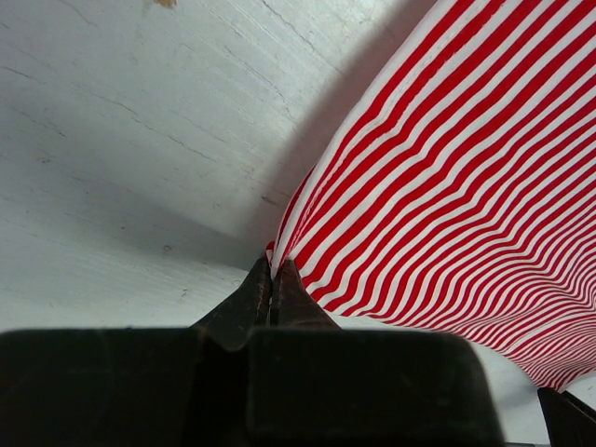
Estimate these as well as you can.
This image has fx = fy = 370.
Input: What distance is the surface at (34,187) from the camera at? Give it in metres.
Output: It's 0.105 m away.
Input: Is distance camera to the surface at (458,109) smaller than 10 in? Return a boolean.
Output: true
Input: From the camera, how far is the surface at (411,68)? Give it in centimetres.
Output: 10.5 cm, roughly.
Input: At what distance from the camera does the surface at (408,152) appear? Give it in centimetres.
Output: Somewhere near 12.5 cm.
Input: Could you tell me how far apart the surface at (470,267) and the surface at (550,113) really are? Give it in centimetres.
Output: About 8.2 cm apart.
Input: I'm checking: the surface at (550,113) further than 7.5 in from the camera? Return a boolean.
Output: false
